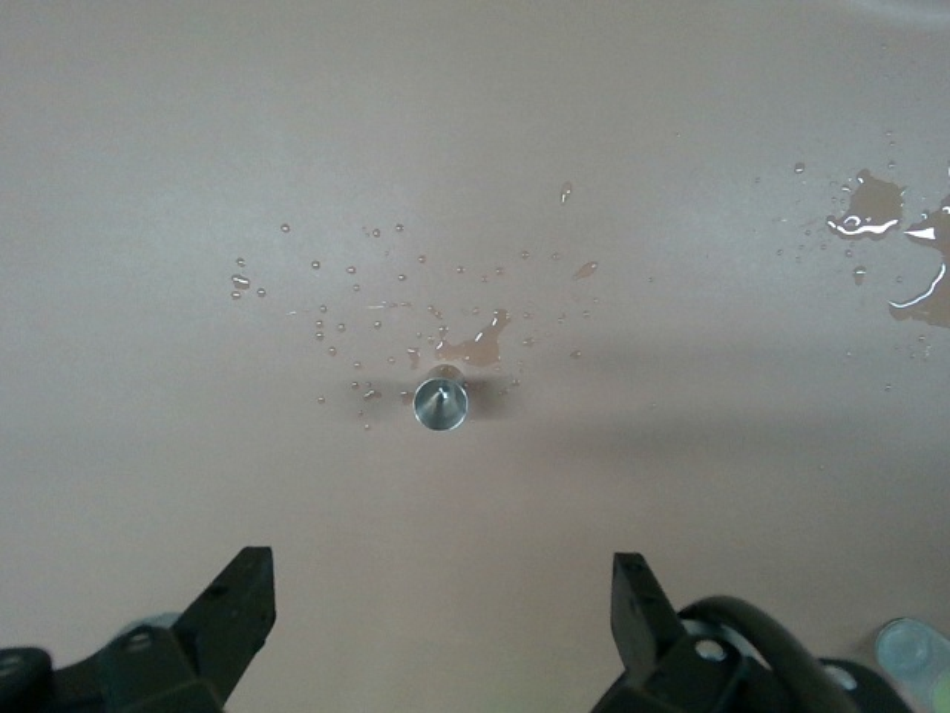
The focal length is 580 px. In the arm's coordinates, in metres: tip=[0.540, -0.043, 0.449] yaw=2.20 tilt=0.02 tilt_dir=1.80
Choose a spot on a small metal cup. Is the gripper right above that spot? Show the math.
Small metal cup: at (440, 404)
Spot straight below the gripper: (461, 395)
Gap right in the picture: about -0.019 m
Gap up in the picture: about -0.008 m
Picture right, in the arm's axes = (cos(yaw), sin(yaw)) = (cos(2.20), sin(2.20)) = (-0.589, 0.808)
Picture up, in the arm's axes = (-sin(yaw), cos(yaw)) = (-0.808, -0.589)
Move = gap right * picture right + gap up * picture up = -0.019 * (-0.589, 0.808) + (-0.008) * (-0.808, -0.589) = (0.018, -0.011) m
Target = tip + move = (0.540, -0.043) + (0.018, -0.011) = (0.558, -0.054) m
Length of the move = sqrt(0.018^2 + (-0.011)^2) = 0.021 m
Lined up (within 0.02 m)? 0.021 >= 0.02, so no
